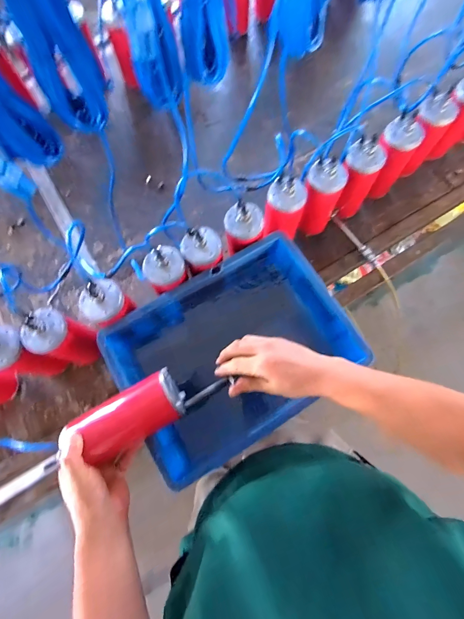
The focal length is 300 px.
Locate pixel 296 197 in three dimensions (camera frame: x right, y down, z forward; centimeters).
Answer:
(12.4, -21.7, 57.5)

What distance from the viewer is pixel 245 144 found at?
0.772m

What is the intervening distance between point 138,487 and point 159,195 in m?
0.931

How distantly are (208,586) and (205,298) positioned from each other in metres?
0.430

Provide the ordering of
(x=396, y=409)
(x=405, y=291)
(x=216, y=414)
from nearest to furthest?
(x=396, y=409) < (x=216, y=414) < (x=405, y=291)

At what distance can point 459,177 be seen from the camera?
779 mm

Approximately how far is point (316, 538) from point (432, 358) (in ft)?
5.018

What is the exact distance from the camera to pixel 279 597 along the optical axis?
22.5 cm

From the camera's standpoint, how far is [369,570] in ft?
0.705

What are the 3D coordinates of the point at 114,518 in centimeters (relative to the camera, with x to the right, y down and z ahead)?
(-15.3, 27.2, 38.6)

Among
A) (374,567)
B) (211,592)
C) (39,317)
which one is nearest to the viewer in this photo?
(374,567)

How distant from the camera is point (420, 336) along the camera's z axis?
1488 millimetres

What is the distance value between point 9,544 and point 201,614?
58.50 inches

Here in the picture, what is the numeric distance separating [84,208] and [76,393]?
1.501 feet

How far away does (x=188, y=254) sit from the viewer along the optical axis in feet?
1.766

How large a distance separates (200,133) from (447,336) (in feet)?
4.988

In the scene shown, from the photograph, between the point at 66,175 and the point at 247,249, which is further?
the point at 66,175

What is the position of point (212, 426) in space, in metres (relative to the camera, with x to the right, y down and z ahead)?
(-0.037, 0.222, 0.565)

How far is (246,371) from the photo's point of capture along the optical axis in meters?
0.429

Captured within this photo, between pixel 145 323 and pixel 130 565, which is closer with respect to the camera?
pixel 130 565

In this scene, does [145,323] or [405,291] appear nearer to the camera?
[145,323]

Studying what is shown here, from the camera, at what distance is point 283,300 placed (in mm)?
608

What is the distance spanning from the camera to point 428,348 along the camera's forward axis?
148.4cm
